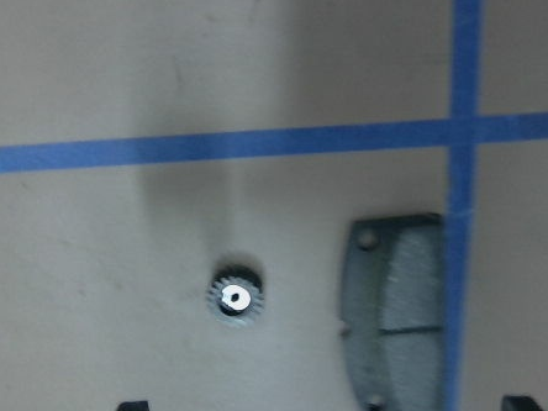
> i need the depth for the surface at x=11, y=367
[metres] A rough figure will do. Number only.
0.25
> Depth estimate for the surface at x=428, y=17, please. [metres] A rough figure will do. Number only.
0.21
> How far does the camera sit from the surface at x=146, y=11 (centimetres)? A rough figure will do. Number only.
21
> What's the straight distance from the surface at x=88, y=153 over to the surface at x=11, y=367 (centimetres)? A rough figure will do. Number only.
10
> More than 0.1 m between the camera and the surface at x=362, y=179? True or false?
True
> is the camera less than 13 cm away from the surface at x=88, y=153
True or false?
False
